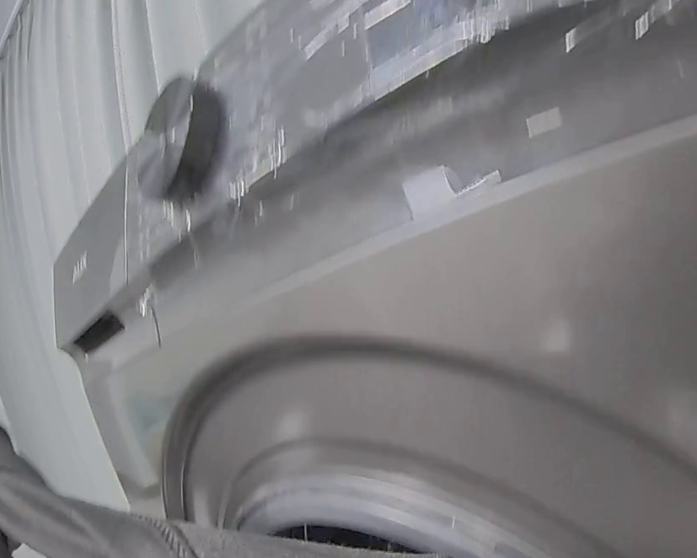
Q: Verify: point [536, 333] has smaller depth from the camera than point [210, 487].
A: yes
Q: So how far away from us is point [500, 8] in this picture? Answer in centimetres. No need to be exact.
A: 11cm
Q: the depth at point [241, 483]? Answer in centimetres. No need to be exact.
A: 26cm
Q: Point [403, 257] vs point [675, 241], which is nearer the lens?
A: point [675, 241]
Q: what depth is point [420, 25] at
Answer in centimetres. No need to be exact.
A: 13cm
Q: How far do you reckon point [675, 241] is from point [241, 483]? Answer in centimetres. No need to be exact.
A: 26cm
